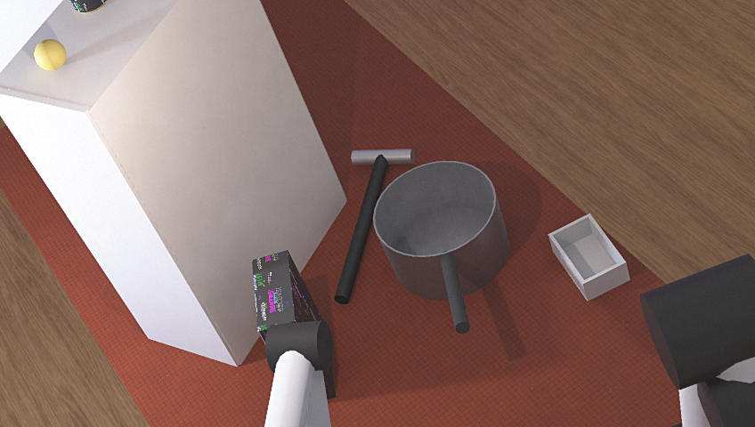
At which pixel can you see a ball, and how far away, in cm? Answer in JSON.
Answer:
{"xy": [50, 54], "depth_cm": 192.6}

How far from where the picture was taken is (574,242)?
227.1 centimetres

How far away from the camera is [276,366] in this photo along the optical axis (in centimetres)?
181.9

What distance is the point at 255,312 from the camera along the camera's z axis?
230.3 centimetres

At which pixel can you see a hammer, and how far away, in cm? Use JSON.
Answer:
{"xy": [367, 210], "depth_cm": 241.3}

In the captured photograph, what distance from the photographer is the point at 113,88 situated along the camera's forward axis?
1.909 meters

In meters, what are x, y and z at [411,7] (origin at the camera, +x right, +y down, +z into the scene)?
(0.102, -0.610, 4.217)

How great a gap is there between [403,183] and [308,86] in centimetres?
45.7

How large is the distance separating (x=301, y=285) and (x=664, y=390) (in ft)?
1.858

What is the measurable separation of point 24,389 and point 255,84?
1751 mm

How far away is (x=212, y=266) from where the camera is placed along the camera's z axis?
2179 mm

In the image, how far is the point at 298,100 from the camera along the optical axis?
2287 millimetres

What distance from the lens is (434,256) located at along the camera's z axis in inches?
86.00

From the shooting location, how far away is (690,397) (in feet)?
5.125

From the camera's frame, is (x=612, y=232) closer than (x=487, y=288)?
No

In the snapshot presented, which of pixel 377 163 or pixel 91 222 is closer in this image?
pixel 91 222

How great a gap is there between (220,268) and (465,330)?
405 mm

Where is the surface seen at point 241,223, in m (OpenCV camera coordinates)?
(-0.212, 0.016, 2.222)

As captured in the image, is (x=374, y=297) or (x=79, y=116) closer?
(x=79, y=116)
